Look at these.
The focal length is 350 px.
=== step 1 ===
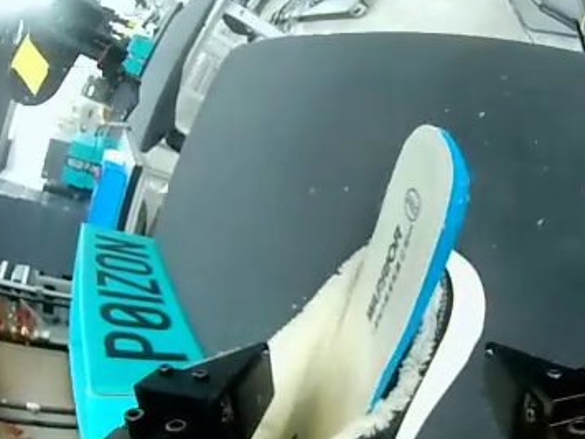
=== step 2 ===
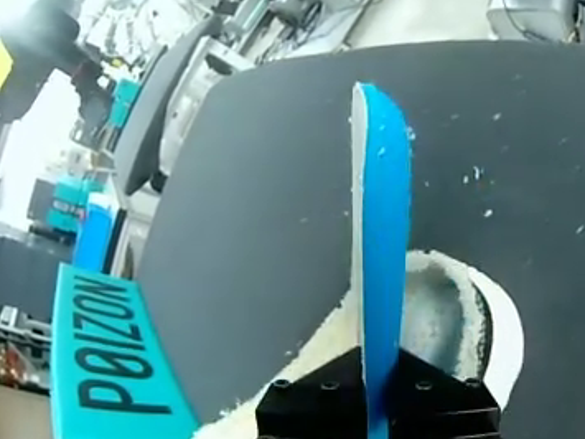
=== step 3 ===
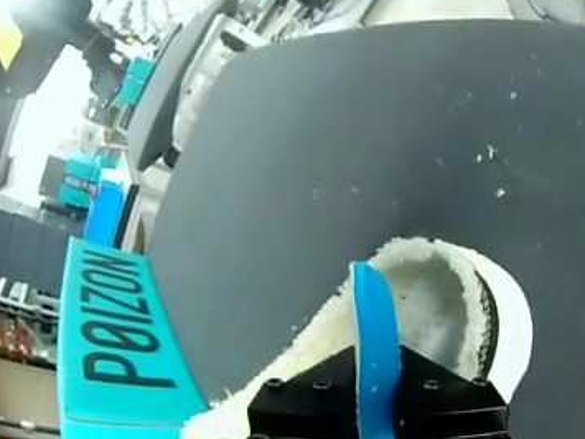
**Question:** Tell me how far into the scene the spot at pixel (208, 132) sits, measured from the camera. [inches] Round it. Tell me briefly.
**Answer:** 21 inches, roughly.

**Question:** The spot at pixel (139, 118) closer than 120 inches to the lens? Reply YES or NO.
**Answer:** YES

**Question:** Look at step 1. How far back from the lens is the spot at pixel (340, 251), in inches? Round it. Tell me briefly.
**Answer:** 10 inches or so.

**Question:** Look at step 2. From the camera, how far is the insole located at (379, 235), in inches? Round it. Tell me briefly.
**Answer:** Maybe 4 inches.

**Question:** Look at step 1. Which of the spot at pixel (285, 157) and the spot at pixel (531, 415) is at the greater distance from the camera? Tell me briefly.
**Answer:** It would be the spot at pixel (285, 157).

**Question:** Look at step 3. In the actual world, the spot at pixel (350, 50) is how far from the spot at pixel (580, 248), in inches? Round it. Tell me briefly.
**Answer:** Best guess: 10 inches.

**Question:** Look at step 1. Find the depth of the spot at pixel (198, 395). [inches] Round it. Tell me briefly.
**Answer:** I'd estimate 3 inches.

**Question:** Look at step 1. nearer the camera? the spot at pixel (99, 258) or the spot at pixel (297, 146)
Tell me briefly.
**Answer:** The closer one is the spot at pixel (297, 146).

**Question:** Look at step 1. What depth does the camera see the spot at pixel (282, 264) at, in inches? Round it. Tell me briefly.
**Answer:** The camera is 12 inches from the spot at pixel (282, 264).

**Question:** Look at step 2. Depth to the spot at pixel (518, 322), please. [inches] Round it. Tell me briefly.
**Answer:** About 5 inches from the camera.

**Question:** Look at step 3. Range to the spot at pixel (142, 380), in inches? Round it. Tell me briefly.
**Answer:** About 12 inches.

